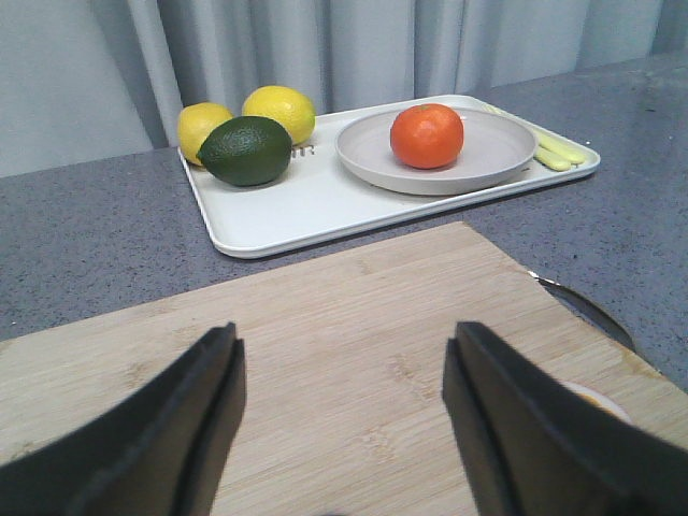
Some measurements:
Between the point at (662, 403) and the point at (213, 273), the nearer to the camera turns out to be the point at (662, 403).
Measured in 3D, the distance from the point at (161, 464) to the point at (213, 273) is 323 millimeters.
Judging by eye, the point at (109, 355) is 300 millimeters from the camera.
The picture puts the point at (612, 452) at a depth of 68 millimeters.
